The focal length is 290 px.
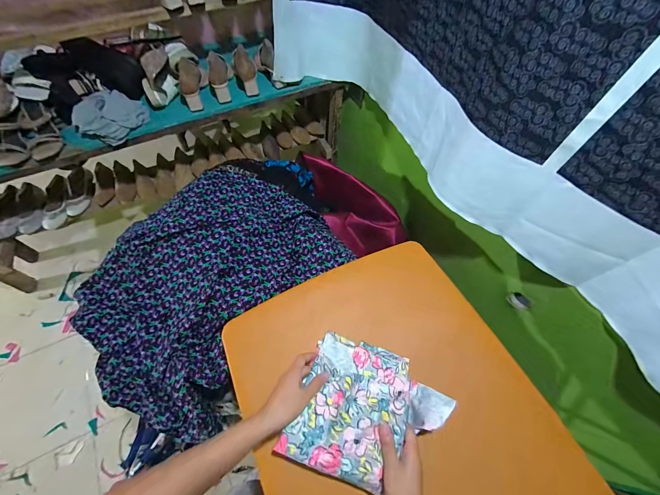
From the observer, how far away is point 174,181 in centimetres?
134.8

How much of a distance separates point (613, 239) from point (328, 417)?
0.66m

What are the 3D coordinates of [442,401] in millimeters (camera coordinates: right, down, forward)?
(179, 245, 453)

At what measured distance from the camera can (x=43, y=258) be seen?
1426 mm

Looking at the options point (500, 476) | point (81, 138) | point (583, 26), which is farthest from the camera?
point (81, 138)

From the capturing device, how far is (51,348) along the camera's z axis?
1.23 meters

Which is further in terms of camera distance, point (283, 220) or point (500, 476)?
point (283, 220)

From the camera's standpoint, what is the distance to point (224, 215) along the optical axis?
74.4 centimetres

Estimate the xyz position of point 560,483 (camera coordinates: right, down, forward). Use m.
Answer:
(0.398, 0.408, 0.493)

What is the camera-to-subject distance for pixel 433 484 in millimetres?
625

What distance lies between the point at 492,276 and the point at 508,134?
21.13 inches

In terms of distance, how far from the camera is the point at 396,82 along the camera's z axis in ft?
3.06

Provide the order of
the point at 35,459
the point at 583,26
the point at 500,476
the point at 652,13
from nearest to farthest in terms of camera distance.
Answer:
the point at 652,13 < the point at 583,26 < the point at 500,476 < the point at 35,459

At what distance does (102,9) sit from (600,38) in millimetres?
1274

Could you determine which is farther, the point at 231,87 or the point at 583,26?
the point at 231,87

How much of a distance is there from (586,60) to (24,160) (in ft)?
4.62

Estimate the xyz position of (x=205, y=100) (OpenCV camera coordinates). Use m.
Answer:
(-0.441, -0.524, 1.015)

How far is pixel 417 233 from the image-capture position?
1.28m

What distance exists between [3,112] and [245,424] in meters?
1.19

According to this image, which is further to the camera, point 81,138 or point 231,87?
point 231,87

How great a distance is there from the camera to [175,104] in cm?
102.6

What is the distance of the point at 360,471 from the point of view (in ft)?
1.30

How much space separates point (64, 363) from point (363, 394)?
1.43 meters
